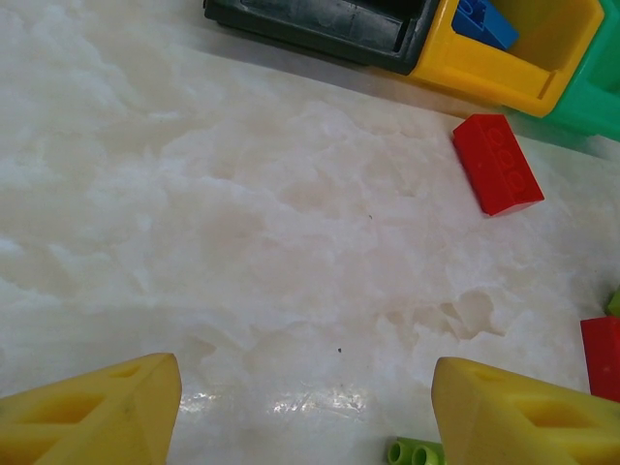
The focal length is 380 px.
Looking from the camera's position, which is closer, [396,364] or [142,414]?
[142,414]

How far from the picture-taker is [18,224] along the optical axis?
0.457 feet

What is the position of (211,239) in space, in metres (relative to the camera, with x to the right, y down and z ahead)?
(-0.040, 0.002, 0.167)

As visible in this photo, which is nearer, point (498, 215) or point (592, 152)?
point (498, 215)

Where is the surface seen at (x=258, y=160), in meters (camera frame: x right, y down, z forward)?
(-0.023, -0.038, 0.192)

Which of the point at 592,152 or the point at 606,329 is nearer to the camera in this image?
the point at 606,329

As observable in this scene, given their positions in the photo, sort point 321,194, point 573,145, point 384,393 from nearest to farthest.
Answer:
point 384,393, point 321,194, point 573,145

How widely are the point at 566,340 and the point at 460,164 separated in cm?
13.0

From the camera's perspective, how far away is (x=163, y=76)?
0.614 feet

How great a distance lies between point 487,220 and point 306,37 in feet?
0.520

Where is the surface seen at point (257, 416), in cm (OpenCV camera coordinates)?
(-1.8, 7.1, 14.9)

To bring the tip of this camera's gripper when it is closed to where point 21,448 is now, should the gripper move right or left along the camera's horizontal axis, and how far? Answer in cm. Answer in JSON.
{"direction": "left", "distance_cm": 4.5}

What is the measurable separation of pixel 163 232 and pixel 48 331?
2.12 inches

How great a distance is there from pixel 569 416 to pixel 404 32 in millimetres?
201

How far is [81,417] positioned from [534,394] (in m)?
0.087

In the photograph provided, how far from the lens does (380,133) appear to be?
0.235m

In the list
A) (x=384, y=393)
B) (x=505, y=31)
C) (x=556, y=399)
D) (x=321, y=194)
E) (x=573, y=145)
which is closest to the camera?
(x=556, y=399)

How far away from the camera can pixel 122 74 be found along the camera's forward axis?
7.03 inches

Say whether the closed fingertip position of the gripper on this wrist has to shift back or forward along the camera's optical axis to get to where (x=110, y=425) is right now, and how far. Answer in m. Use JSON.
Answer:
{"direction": "back", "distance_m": 0.031}

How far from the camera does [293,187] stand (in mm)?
194

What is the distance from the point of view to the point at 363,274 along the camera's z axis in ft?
0.632

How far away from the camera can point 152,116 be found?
17.7 centimetres

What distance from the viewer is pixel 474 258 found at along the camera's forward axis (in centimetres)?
22.9

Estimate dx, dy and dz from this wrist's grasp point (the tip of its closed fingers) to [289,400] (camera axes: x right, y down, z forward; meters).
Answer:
(-0.007, 0.033, 0.062)

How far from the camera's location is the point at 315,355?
0.549ft

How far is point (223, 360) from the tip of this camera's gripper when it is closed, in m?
0.068

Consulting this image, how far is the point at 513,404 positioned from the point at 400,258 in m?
0.139
